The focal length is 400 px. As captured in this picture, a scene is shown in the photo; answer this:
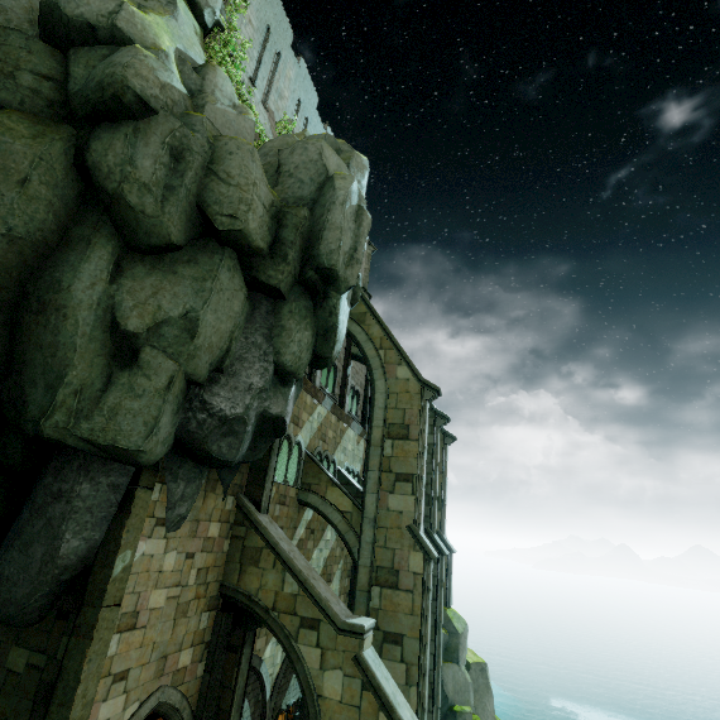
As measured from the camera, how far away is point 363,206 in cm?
1308

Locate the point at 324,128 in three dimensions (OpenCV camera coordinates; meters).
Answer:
(-2.07, -13.29, 23.53)

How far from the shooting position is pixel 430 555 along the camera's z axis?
14.2 meters

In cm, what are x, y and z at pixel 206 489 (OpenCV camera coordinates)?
(-431, 365, 1126)

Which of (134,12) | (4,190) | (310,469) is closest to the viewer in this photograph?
(4,190)

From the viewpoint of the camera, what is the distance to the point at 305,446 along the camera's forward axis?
17.3 metres

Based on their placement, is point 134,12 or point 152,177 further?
point 134,12

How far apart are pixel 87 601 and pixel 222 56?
1662 cm

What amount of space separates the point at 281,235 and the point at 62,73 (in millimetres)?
5986

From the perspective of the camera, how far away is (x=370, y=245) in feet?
104

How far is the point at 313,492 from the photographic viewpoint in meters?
16.4

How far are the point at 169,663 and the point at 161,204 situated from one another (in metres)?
11.1

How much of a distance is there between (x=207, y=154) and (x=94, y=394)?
20.5 ft

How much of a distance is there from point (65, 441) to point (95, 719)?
5625mm

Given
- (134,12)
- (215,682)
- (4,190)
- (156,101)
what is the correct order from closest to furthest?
(4,190) → (156,101) → (134,12) → (215,682)

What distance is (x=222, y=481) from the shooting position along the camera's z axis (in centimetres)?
1194

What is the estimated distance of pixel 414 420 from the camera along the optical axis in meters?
16.4

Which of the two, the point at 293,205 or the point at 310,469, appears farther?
the point at 310,469

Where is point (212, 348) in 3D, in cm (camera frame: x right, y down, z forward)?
(-364, -29, 998)

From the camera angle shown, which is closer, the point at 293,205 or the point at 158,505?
the point at 158,505

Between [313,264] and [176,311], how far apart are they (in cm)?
402

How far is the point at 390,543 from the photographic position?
14.8 metres

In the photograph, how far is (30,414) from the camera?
8232mm
